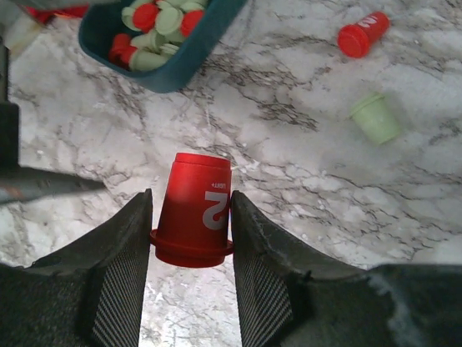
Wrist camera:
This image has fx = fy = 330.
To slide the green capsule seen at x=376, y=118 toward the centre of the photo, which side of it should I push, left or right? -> right
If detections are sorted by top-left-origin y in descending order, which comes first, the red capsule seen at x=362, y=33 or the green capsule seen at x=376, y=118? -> the green capsule
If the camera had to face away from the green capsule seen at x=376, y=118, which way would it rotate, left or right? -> left
